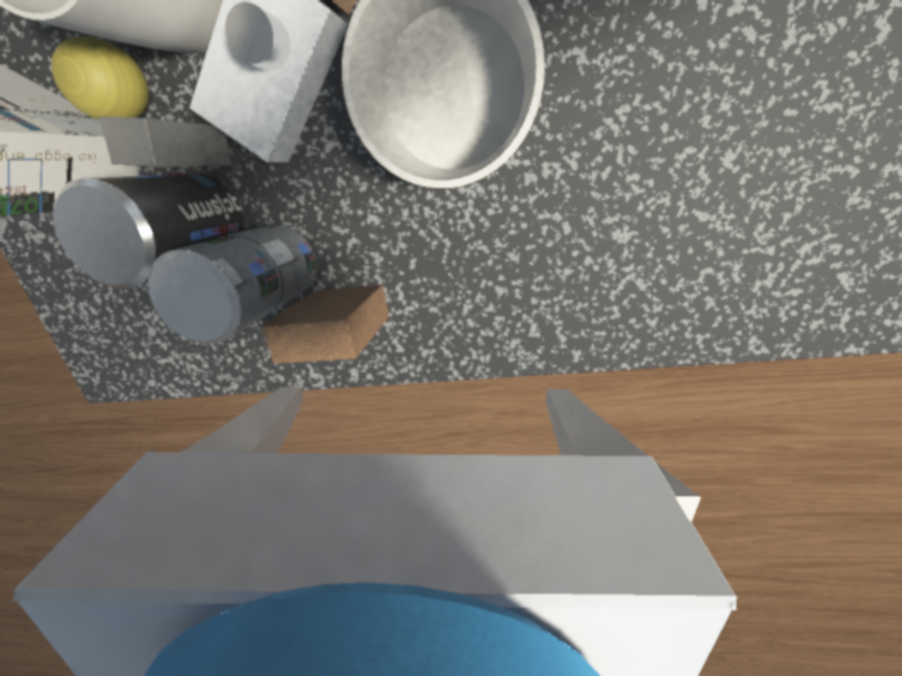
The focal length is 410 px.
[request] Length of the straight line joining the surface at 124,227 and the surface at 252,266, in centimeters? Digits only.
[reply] 8.1
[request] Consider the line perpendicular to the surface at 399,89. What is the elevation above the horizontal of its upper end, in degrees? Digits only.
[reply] 90
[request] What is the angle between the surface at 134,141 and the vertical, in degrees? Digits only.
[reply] 90
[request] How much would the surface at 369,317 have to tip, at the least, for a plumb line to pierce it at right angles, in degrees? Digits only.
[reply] 90
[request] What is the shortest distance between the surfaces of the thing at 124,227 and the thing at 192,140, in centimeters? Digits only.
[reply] 0.8
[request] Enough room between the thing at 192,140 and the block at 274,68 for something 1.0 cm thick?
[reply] nope
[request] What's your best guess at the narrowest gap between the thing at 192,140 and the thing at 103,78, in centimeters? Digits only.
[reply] 2.1
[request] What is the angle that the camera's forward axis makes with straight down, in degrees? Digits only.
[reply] 25
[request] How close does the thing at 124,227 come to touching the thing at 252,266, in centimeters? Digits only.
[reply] 0.7
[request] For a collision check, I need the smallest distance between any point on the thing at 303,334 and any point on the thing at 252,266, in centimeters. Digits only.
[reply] 0.6
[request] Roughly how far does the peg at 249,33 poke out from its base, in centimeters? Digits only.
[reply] 2.1
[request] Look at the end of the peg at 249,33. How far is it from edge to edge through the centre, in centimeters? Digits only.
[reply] 3.3
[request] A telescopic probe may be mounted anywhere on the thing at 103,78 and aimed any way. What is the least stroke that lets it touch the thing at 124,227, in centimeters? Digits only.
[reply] 4.6
